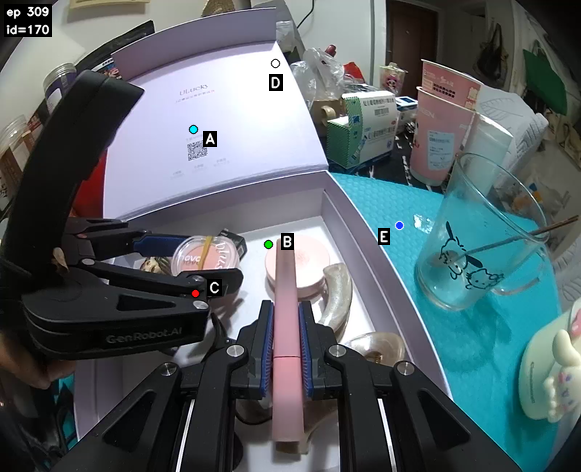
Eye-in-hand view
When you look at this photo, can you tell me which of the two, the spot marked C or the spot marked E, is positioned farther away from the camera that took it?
the spot marked E
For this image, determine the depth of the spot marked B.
about 0.209 m
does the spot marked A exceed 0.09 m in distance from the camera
yes
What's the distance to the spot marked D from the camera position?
about 0.198 m
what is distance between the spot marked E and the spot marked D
about 0.235 m
